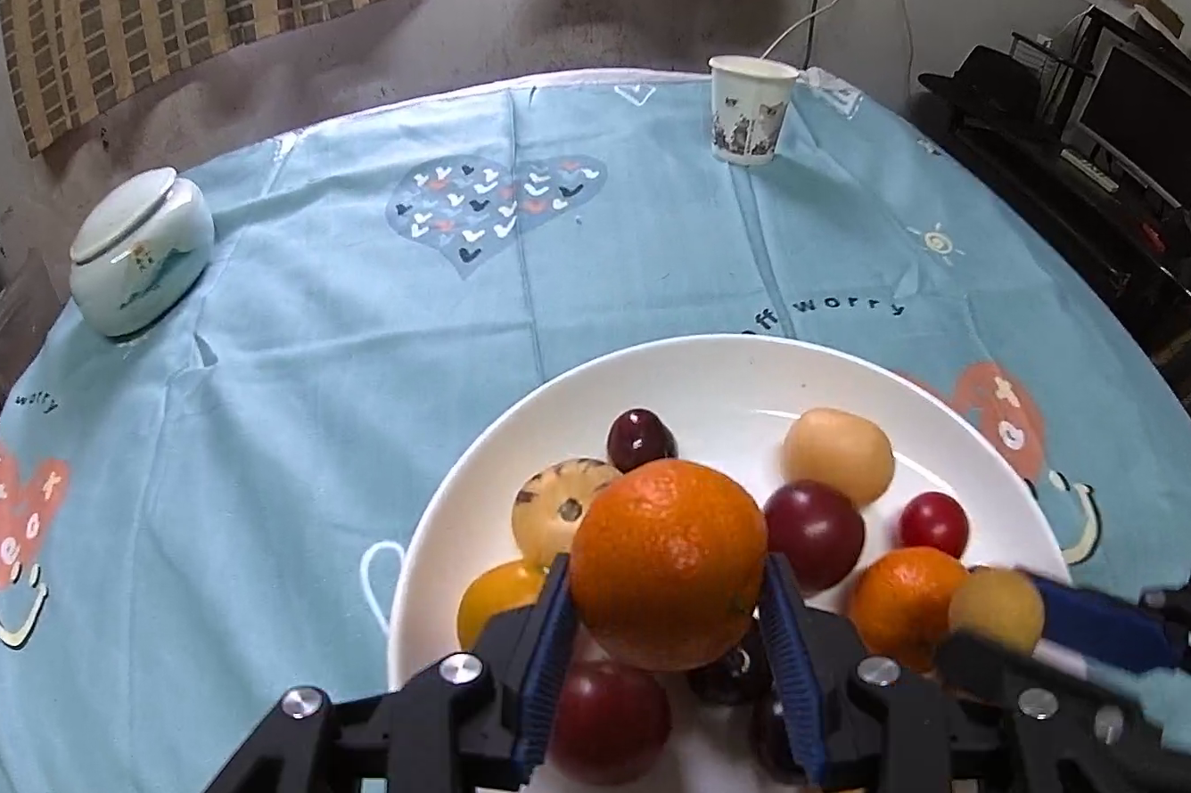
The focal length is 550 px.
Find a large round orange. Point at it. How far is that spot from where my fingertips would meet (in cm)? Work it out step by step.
Where the fingertips would meet: at (666, 569), depth ≈ 13.1 cm
Large round orange: at (669, 563), depth ≈ 9.7 cm
Ahead = object depth - fingertip depth = 9.7 - 13.1 = -3.4 cm
Right of the fingertips ≈ 0.1 cm
Down from the fingertips ≈ -1.0 cm
Distance = √(ahead² + right² + down²) = √((-3.4)² + 0.1² + (-1.0)²) = 3.5 cm
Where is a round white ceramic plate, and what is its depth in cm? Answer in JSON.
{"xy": [847, 361], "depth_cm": 23.6}
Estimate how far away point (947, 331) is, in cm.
30.2
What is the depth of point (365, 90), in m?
0.751
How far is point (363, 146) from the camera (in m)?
0.397
